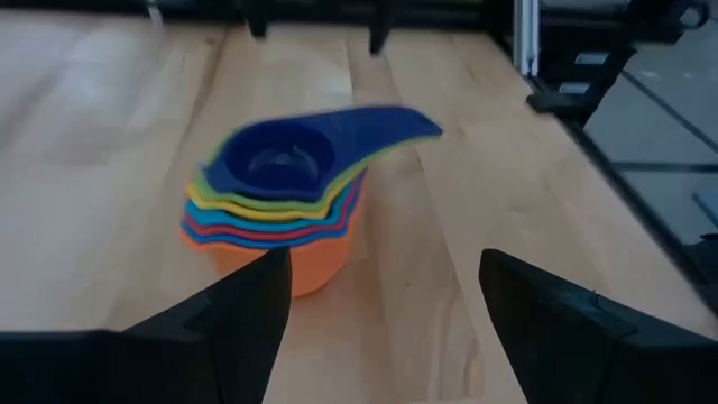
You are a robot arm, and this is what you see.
[request] Does the camera see the spot at pixel <224, 92> at a greater distance than the spot at pixel <638, 281>?
[reply] Yes.
[request] With the spot at pixel <590, 186> as zero, what's the depth of the spot at pixel <673, 175>?
[reply] 1300 mm.
[request] How far away from the viewer does the spot at pixel <411, 158> sit?
[reply] 285 mm.
[request] Looking at this photo, what's the depth of the spot at pixel <640, 233>?
[reply] 252 mm.
